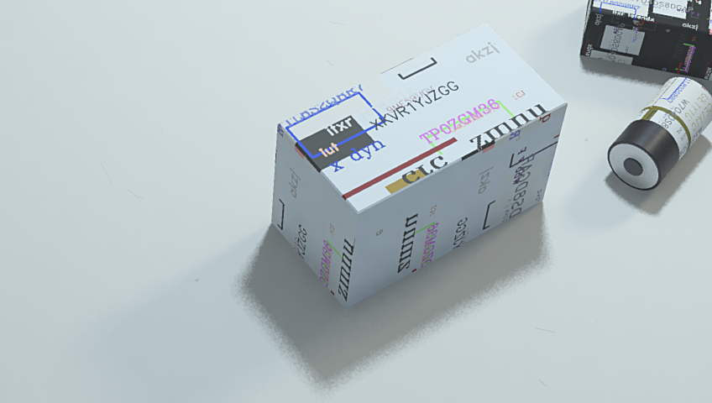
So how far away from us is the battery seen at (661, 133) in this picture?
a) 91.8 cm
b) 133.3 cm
a) 91.8 cm
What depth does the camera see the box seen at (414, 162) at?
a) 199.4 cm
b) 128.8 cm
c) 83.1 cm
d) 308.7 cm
c) 83.1 cm
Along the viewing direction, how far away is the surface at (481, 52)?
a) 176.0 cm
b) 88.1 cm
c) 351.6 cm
b) 88.1 cm
